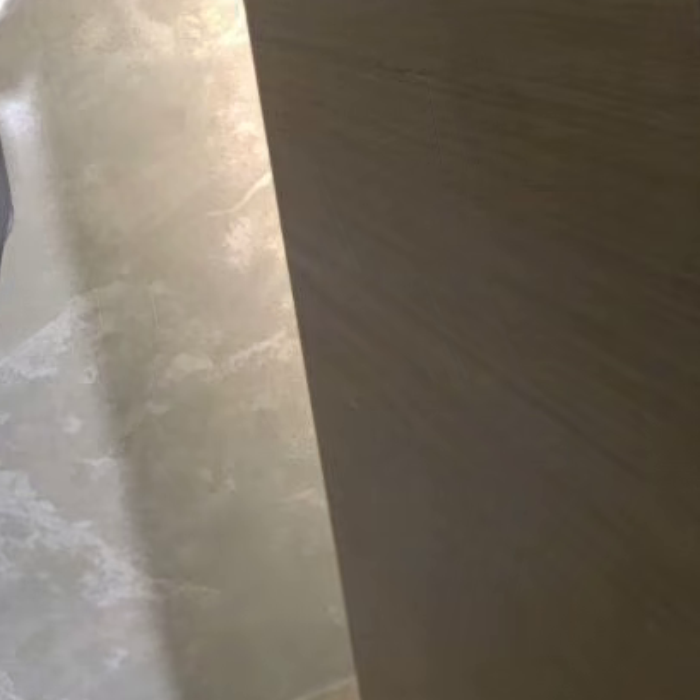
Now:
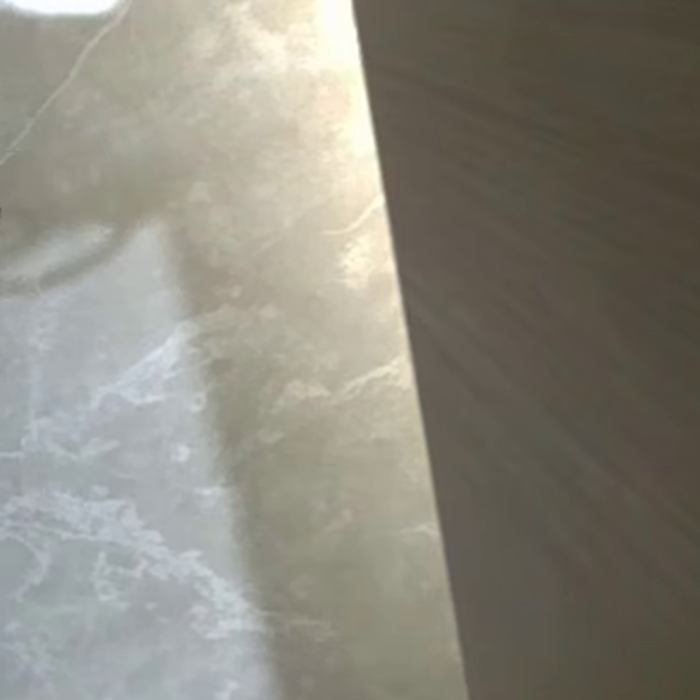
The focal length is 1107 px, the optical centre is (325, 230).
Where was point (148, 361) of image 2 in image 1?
[40, 336]
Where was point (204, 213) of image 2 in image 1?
[95, 193]
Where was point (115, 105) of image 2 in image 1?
[10, 89]
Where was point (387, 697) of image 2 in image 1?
[271, 659]
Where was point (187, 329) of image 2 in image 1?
[79, 305]
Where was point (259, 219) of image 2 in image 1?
[148, 200]
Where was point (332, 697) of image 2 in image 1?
[219, 661]
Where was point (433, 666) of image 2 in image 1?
[314, 628]
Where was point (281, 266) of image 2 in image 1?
[169, 245]
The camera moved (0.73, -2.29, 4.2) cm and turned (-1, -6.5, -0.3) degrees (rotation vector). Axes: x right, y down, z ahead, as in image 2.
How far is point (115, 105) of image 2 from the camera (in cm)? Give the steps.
Same point in image 1: (10, 89)
Lens distortion: small
Without the rotation = (10, 89) rotated by (1, 6.5, 0.3) degrees = (142, 72)
Disparity in y = 72 - 105 = -33 px
Pixels from centre = 72 - 230 = -158 px
Depth = (focal length × move down - pixels from centre × move ahead) / disparity = (1107 × (-2.29) - (-158) × 4.2) / (-33) = (-2535.03 - (-663.6)) / (-33) = -1871.43 / (-33) = 56.7 cm
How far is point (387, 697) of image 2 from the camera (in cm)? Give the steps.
Same point in image 1: (271, 659)
Lens distortion: small
Without the rotation = (271, 659) rotated by (1, 6.5, 0.3) degrees = (394, 637)
Disparity in y = 637 - 697 = -60 px
Pixels from centre = 637 - 230 = 407 px
Depth = (focal length × move down - pixels from centre × move ahead) / disparity = (1107 × (-2.29) - 407 × 4.2) / (-60) = (-2535.03 - 1709.4) / (-60) = -4244.43 / (-60) = 70.7 cm
